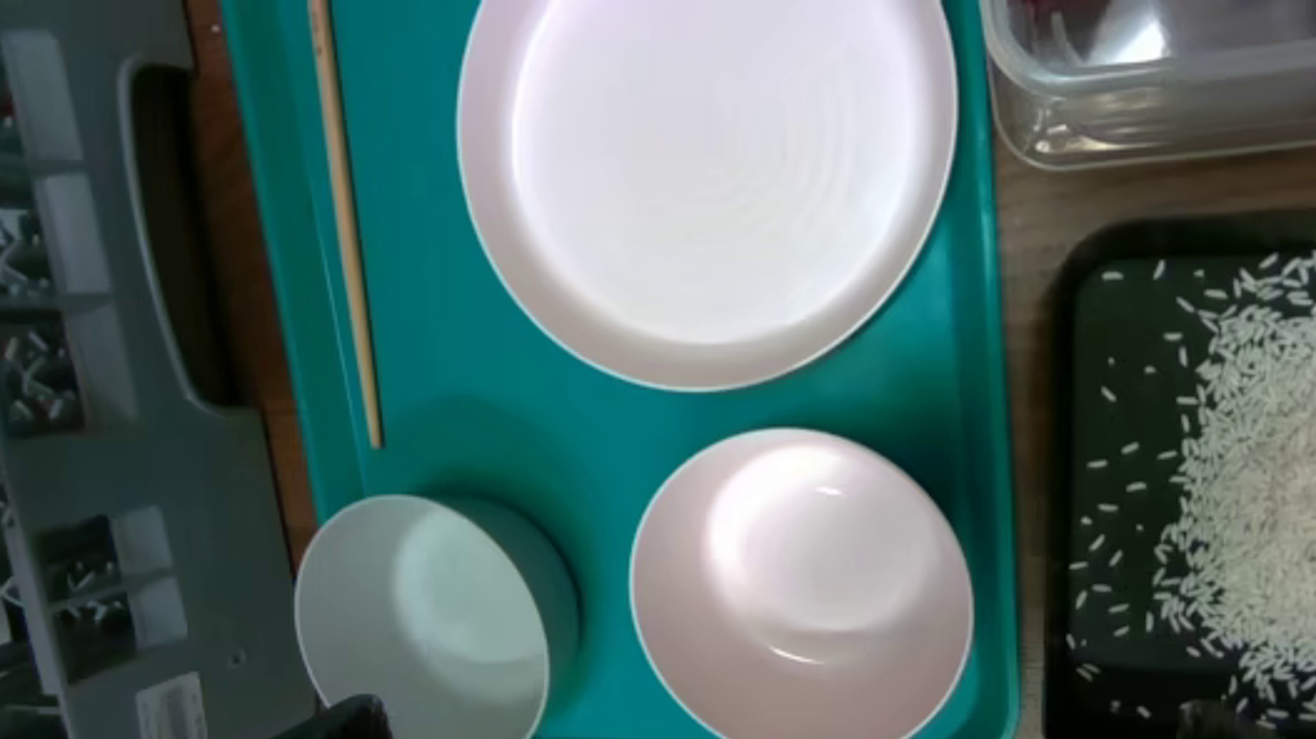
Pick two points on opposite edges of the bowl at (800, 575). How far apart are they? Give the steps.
Physical span ≈ 12.0 cm
Opposite edges: (676, 472), (925, 721)
Apparent span = √((925 - 676)² + (721 - 472)²) = 352 px
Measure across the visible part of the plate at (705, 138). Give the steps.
Physical span ≈ 18.0 cm
Opposite edges: (465, 195), (942, 195)
Apparent span = 942 - 465 = 477 px
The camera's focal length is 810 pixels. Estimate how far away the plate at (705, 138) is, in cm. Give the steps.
Distance = focal length × physical span / apparent span = 810 × 18.0 / 477 = 30.6 cm
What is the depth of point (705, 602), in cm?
31.7
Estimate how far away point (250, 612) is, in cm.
37.6
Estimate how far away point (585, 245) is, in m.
0.317
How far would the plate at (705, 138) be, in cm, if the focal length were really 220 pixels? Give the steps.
Distance = focal length × physical span / apparent span = 220 × 18.0 / 477 = 8.3 cm
